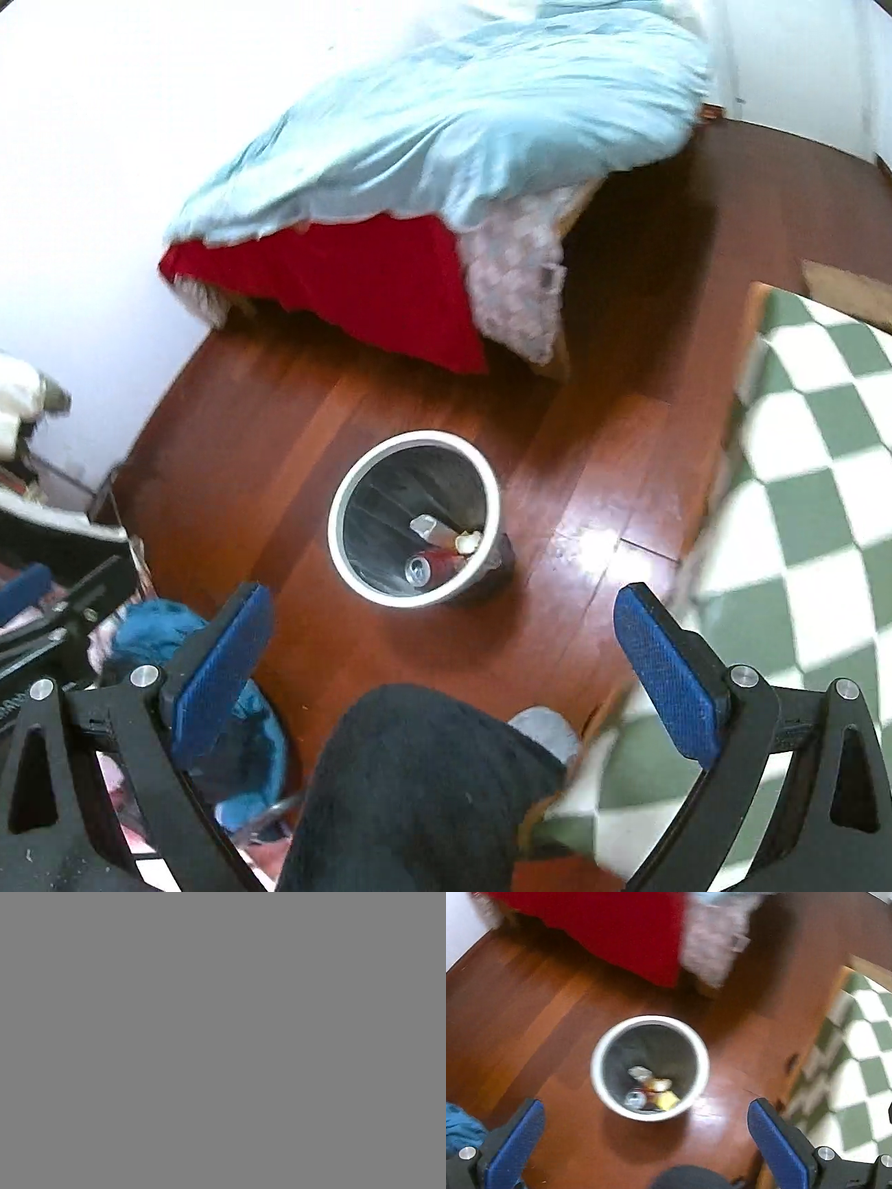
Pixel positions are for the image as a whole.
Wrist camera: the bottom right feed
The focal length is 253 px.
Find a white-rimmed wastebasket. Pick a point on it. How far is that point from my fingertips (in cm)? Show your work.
Where the fingertips would meet: at (644, 1092), depth: about 13.1 cm
White-rimmed wastebasket: at (650, 1068), depth: about 71.4 cm
Forward = object depth - fingertip depth = 71.4 - 13.1 = 58.3 cm
Right of the fingertips: about 1.5 cm
Down from the fingertips: about 8.3 cm
Total distance = sqrt(forward^2 + right^2 + down^2) = sqrt(58.3^2 + 1.5^2 + 8.3^2) = 58.9 cm
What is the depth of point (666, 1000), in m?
0.94
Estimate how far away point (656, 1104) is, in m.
0.70
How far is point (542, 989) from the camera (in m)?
1.06
